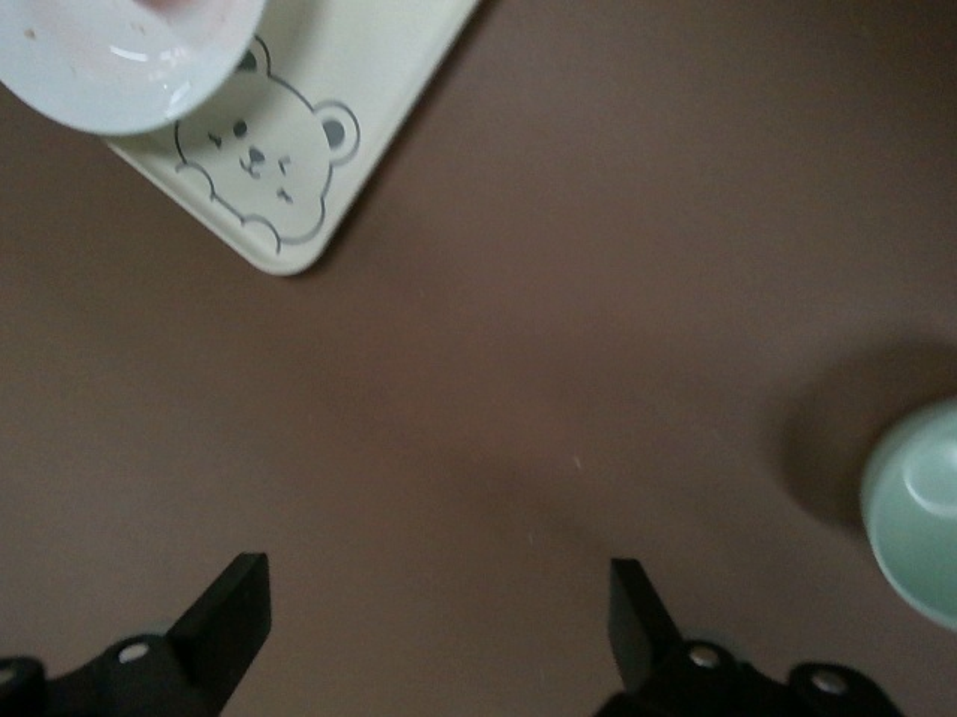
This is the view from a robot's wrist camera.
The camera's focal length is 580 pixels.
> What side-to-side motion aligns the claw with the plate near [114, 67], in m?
The left/right displacement of the plate near [114, 67] relative to the tool tip is 0.215 m left.
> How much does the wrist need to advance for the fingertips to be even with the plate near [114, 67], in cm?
For the fingertips to be even with the plate near [114, 67], the arm must advance 22.0 cm.
